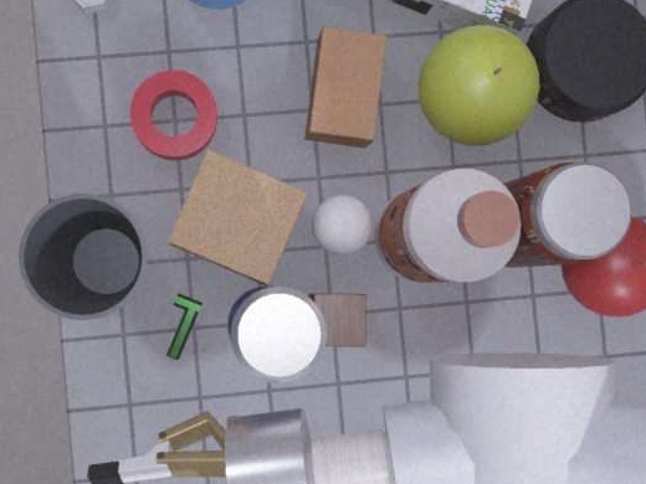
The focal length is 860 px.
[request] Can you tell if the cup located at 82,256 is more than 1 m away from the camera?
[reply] Nope
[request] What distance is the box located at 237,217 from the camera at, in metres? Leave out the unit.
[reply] 0.549
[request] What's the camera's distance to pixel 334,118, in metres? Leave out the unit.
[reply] 0.576
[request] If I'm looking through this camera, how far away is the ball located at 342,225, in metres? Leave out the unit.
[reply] 0.566
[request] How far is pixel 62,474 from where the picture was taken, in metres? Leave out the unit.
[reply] 1.290
